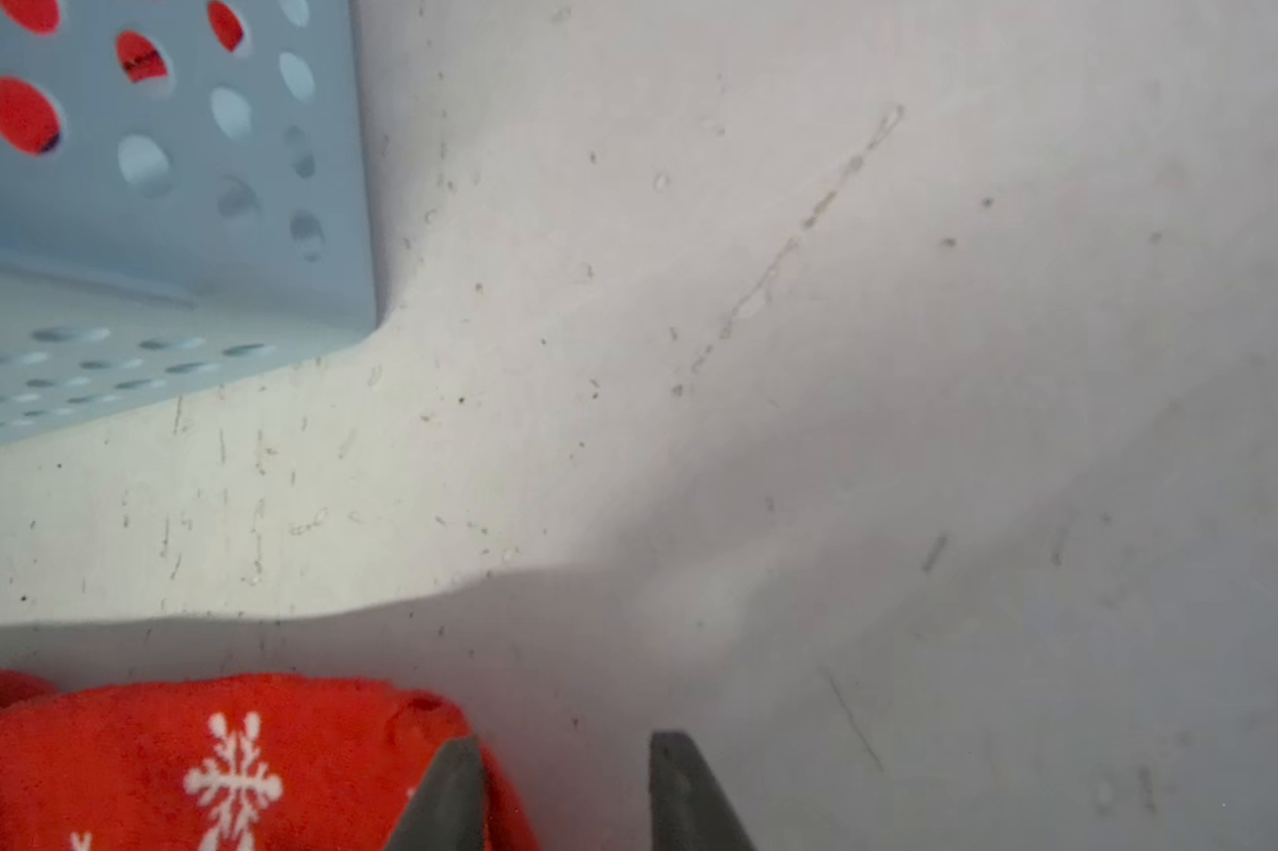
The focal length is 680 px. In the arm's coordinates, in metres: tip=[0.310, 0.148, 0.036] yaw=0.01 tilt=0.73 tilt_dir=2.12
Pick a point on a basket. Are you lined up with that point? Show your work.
Basket: pixel (129, 267)
Spot straight below the gripper: (618, 725)
Gap right in the picture ≈ -0.045 m
Gap up in the picture ≈ 0.063 m
Picture right, in the arm's axes = (cos(yaw), sin(yaw)) = (cos(0.01), sin(0.01)) = (1.000, 0.010)
Picture up, in the arm's axes = (-sin(yaw), cos(yaw)) = (-0.010, 1.000)
Move = gap right × picture right + gap up × picture up = -0.045 × (1.000, 0.010) + 0.063 × (-0.010, 1.000) = (-0.046, 0.063) m
Target = tip + move = (0.310, 0.148) + (-0.046, 0.063) = (0.264, 0.211) m
Length of the move = √((-0.046)² + 0.063²) = 0.078 m
Lined up (within 0.02 m)? 0.078 ≥ 0.02, so no
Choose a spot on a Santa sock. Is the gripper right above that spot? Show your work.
Santa sock: pixel (129, 843)
Spot straight below the gripper: (618, 725)
Gap right in the picture ≈ -0.093 m
Gap up in the picture ≈ -0.027 m
Picture right, in the arm's axes = (cos(yaw), sin(yaw)) = (cos(0.01), sin(0.01)) = (1.000, 0.010)
Picture up, in the arm's axes = (-sin(yaw), cos(yaw)) = (-0.010, 1.000)
Move = gap right × picture right + gap up × picture up = -0.093 × (1.000, 0.010) + (-0.027) × (-0.010, 1.000) = (-0.093, -0.028) m
Target = tip + move = (0.310, 0.148) + (-0.093, -0.028) = (0.217, 0.120) m
Length of the move = √((-0.093)² + (-0.028)²) = 0.097 m
Lined up (within 0.02 m)? 0.097 ≥ 0.02, so no
